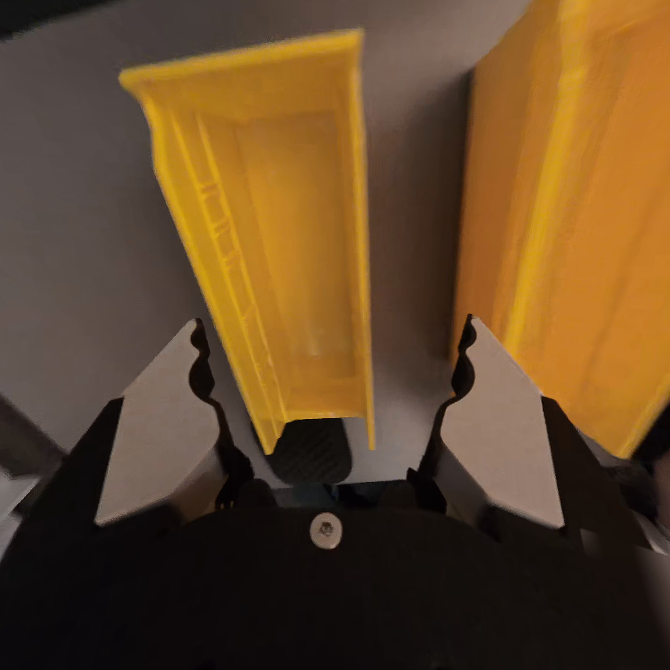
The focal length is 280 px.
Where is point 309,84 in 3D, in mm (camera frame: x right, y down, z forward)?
(-14, -133, 149)

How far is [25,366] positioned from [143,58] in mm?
382

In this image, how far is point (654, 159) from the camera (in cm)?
16.4

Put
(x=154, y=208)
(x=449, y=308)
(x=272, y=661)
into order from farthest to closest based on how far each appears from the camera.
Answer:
(x=449, y=308) > (x=154, y=208) > (x=272, y=661)

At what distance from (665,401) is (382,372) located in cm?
22.4

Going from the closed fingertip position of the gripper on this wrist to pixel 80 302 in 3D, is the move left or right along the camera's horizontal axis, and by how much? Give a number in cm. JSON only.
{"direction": "left", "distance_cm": 27.4}

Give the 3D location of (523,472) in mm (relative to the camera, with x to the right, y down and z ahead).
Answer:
(42, 31, 63)

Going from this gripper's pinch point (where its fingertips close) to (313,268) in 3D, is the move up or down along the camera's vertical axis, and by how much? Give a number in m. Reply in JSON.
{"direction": "up", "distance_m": 0.051}

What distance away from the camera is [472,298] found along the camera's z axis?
22.7 centimetres

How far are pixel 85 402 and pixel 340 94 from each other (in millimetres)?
475

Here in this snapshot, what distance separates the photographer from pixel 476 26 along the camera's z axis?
0.596 ft

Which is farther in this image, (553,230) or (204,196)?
(553,230)

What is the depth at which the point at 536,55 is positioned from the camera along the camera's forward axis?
0.381 ft

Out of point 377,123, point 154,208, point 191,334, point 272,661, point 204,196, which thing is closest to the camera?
point 272,661

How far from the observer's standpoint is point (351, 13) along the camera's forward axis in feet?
0.592

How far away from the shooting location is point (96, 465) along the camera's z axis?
6.5cm

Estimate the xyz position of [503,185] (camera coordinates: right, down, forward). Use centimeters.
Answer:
(9.3, -8.2, 15.5)

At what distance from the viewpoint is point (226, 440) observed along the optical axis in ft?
0.245

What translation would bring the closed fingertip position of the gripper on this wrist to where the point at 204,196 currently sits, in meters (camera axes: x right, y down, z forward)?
(-0.081, -0.072, 0.023)

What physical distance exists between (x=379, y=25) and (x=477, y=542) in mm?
272

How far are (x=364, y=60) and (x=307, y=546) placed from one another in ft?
0.879

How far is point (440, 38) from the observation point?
18.5 centimetres

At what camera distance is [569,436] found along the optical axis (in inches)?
2.78

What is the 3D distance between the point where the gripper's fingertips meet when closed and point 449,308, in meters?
0.185

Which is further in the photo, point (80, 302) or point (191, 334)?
point (80, 302)

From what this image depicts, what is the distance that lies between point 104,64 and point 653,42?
344 millimetres

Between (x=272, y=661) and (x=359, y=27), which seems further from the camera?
(x=359, y=27)
